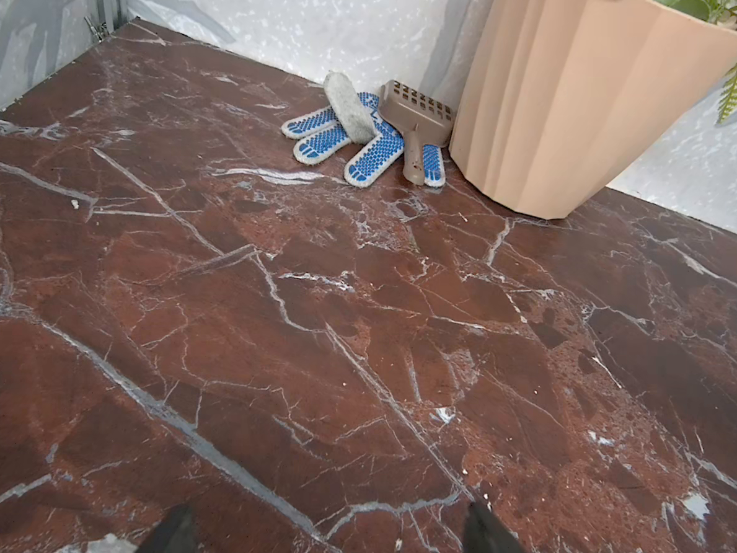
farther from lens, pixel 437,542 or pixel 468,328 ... pixel 468,328
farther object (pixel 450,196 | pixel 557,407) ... pixel 450,196
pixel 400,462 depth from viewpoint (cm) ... 23.6
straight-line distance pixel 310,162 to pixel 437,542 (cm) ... 29.7
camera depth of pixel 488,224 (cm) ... 41.8
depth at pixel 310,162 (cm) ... 38.5
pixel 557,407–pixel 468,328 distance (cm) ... 7.6
